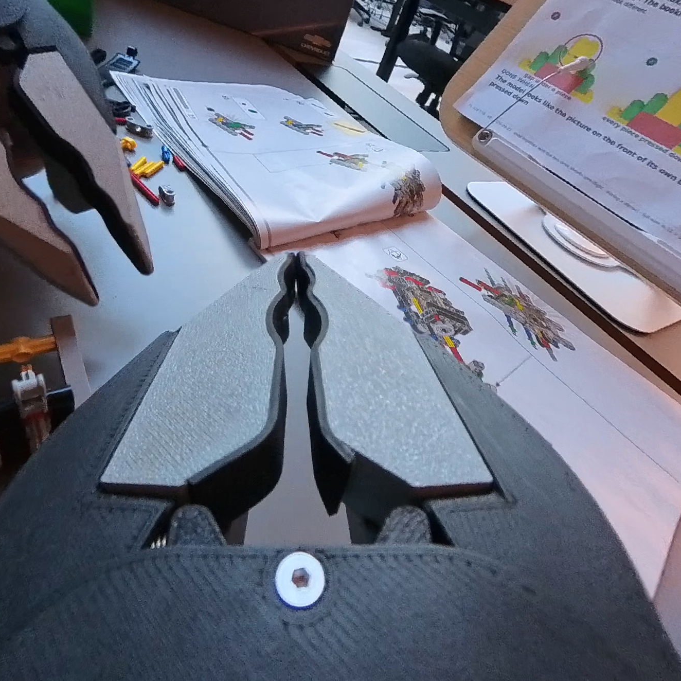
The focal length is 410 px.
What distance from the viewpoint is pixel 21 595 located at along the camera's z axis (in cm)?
5.2

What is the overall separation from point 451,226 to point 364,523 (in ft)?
0.960

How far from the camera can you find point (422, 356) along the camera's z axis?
0.093 m

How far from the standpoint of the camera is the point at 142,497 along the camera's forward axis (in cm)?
6.3

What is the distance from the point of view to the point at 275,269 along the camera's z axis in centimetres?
11.8

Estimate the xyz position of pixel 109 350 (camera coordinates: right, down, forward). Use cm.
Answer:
(-11.0, 0.4, 18.6)

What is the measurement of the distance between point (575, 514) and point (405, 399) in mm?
30

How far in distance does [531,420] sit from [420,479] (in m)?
0.211

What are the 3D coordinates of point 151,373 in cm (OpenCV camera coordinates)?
(-3.9, 0.6, 8.2)

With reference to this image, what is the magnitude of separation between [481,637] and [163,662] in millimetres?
34

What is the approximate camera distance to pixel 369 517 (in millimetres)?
78

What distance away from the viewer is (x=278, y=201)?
287 mm

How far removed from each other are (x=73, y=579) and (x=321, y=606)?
0.032 metres

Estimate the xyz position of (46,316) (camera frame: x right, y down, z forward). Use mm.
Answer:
(-141, -12, 184)

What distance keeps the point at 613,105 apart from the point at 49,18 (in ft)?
1.258

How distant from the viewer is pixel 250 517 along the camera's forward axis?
0.553 ft

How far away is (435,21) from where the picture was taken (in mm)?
2166

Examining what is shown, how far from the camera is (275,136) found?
372 millimetres
